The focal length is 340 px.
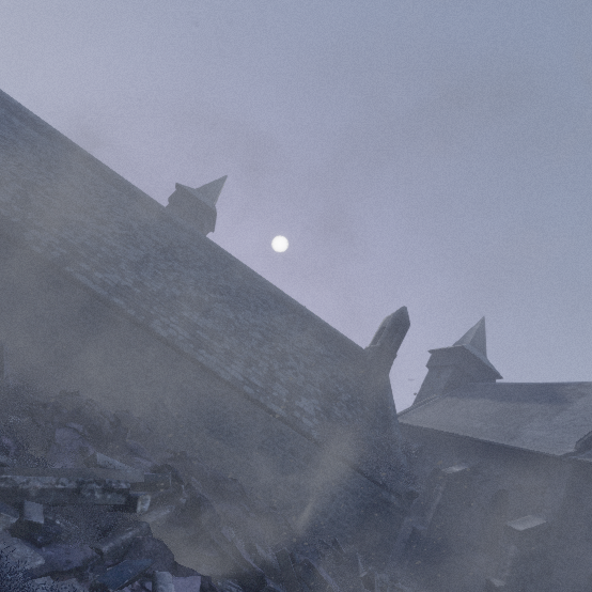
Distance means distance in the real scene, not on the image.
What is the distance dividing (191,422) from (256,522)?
499 centimetres

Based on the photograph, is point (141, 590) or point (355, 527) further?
point (355, 527)

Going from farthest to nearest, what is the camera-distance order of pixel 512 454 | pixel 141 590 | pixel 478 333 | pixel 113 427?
pixel 478 333, pixel 512 454, pixel 113 427, pixel 141 590

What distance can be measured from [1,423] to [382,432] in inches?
527

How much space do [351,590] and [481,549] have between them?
9206 millimetres

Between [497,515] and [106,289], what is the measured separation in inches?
709

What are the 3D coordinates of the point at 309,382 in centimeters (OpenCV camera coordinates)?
(62, 382, 1498)

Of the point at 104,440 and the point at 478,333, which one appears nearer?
the point at 104,440

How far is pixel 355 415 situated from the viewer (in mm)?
15095

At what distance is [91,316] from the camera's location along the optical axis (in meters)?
11.7

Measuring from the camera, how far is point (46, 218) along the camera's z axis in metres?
13.2

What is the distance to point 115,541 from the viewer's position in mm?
4250

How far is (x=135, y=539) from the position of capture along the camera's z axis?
4.45m

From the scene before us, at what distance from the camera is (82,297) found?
11802mm

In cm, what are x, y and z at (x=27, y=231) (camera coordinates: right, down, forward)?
(-917, -219, 1213)

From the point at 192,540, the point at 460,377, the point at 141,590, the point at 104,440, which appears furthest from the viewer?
the point at 460,377

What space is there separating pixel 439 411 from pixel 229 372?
54.8 ft

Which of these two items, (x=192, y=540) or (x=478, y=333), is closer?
(x=192, y=540)

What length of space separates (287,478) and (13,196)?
14.4 meters

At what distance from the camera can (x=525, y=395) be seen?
781 inches

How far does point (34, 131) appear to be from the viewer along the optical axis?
60.2 feet

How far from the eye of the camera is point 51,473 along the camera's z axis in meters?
4.51

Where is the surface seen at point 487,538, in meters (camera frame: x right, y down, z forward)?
(8.03, 10.13, 13.80)
